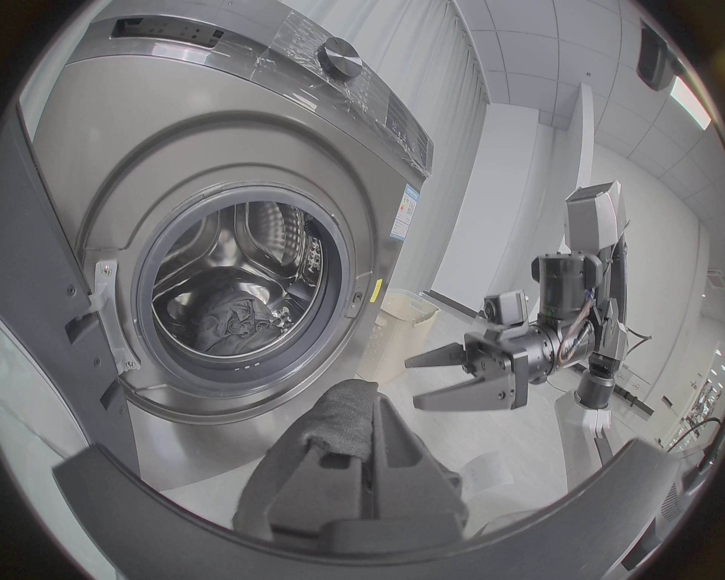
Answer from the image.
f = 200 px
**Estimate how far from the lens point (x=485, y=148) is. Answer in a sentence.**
Point (x=485, y=148) lies at roughly 6 ft from the camera.

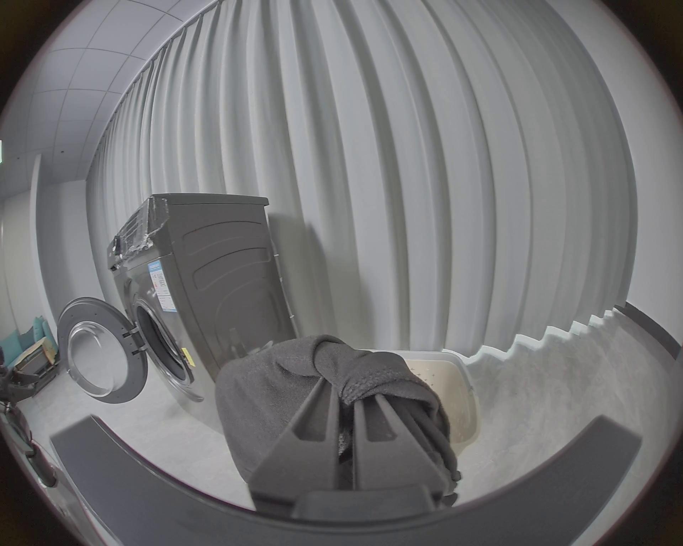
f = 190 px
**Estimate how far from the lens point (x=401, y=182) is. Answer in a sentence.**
Point (x=401, y=182) lies at roughly 2 ft from the camera.

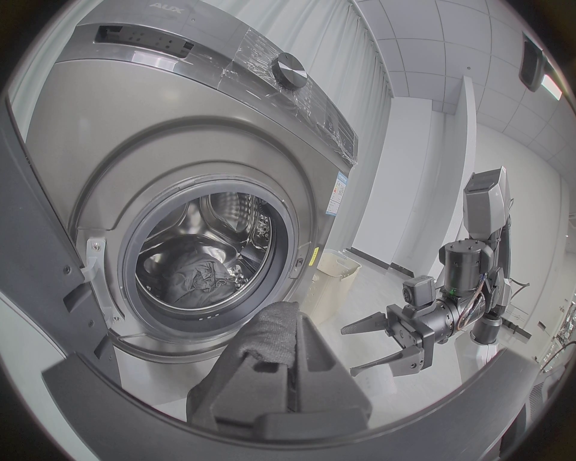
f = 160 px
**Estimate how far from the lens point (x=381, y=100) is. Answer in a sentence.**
Point (x=381, y=100) lies at roughly 5 ft from the camera.

